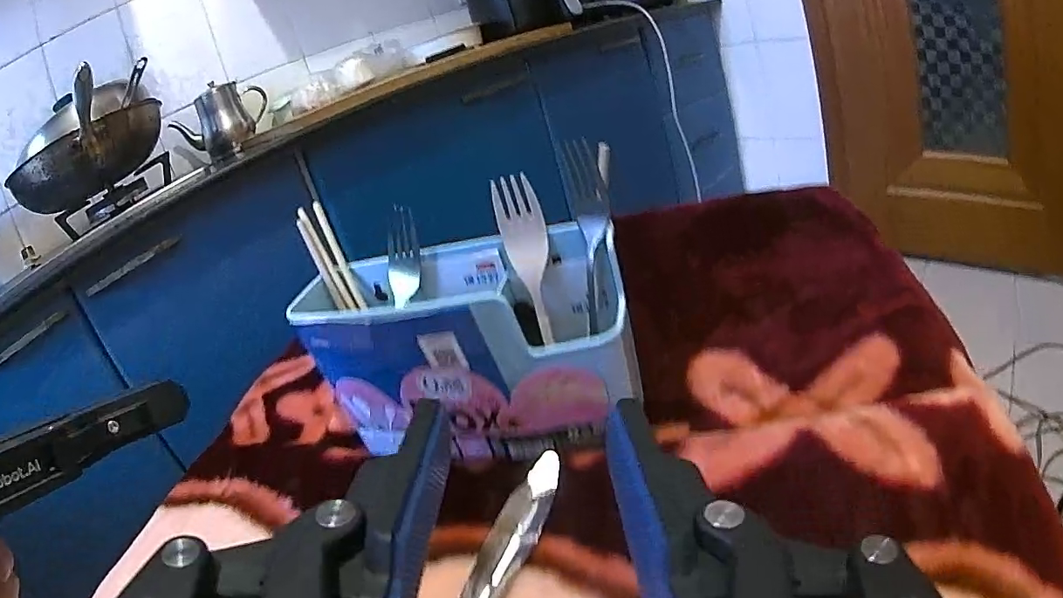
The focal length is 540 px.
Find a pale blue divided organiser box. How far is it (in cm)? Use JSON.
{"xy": [516, 398], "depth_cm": 27.2}
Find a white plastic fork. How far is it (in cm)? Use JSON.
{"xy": [521, 221], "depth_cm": 29.5}
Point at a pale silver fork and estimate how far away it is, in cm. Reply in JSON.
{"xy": [404, 257], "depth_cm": 31.8}
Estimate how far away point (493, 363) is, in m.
0.26
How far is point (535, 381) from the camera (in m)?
0.27
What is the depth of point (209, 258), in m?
0.64
